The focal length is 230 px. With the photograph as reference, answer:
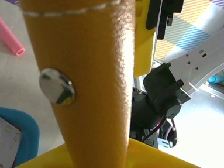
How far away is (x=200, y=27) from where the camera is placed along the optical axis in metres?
0.75

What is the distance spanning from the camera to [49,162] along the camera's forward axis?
0.07 meters

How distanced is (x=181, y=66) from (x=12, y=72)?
333mm

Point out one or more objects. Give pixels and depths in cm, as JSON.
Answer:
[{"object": "blue tray", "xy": [30, 128], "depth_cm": 35.8}, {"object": "card holder", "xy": [88, 68], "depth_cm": 4.4}]

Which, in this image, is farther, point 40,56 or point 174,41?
point 174,41

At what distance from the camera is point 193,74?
42.8 centimetres

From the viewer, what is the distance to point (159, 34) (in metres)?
0.19

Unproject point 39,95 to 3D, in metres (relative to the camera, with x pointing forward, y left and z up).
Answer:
(0.450, 0.143, -0.023)

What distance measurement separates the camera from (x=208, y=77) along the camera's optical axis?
1.389 feet

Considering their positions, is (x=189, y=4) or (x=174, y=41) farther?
(x=174, y=41)

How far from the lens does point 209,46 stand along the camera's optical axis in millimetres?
426

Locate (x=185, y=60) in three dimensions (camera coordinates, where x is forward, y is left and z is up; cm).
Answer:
(44.2, -14.1, 4.5)

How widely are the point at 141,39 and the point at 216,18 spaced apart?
2.301 feet

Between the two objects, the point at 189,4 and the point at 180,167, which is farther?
the point at 189,4

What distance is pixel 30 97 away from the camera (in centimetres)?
43.5

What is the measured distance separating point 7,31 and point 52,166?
48.2 centimetres

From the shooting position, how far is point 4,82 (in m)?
0.43

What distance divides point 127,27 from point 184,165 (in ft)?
0.15
